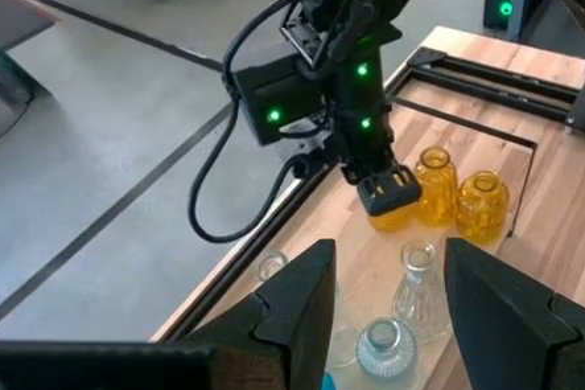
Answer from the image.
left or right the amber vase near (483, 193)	right
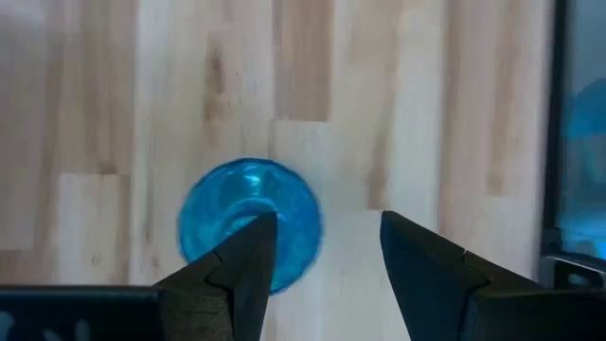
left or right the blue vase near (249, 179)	left
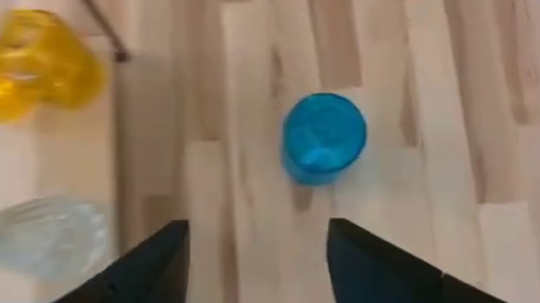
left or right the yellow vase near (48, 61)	left
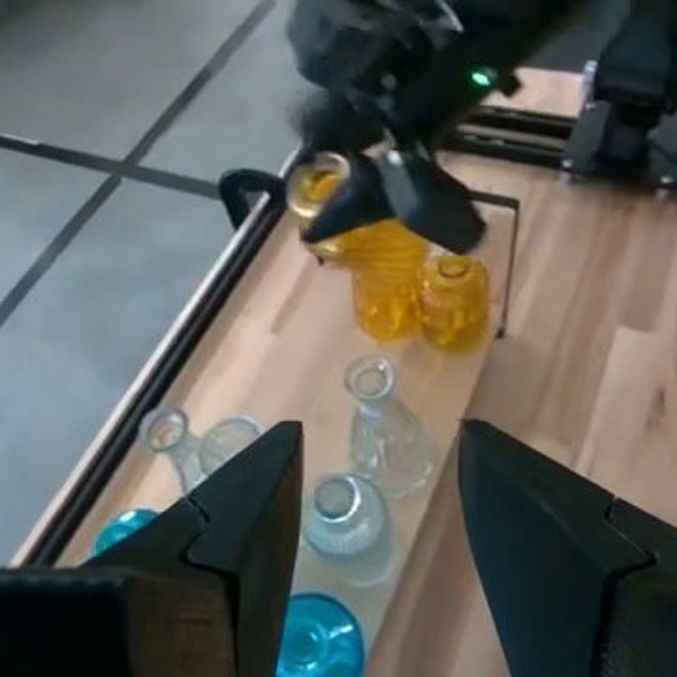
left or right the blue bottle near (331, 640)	left
